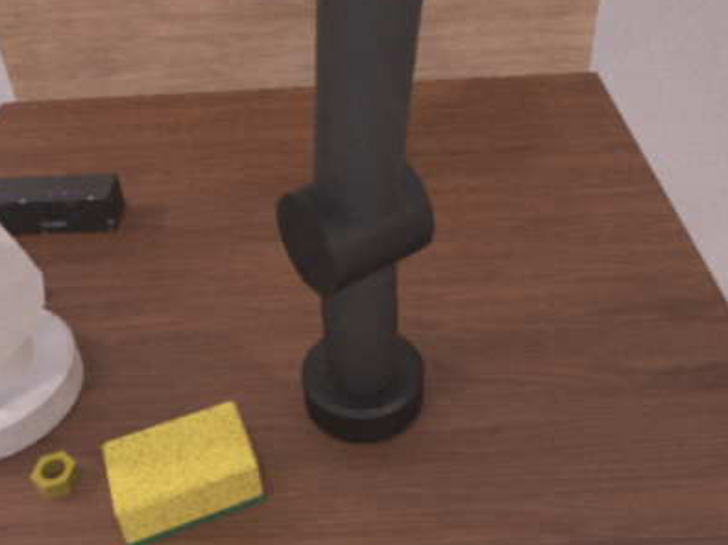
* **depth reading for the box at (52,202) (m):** 0.733
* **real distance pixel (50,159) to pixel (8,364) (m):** 0.361
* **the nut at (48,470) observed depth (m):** 0.551
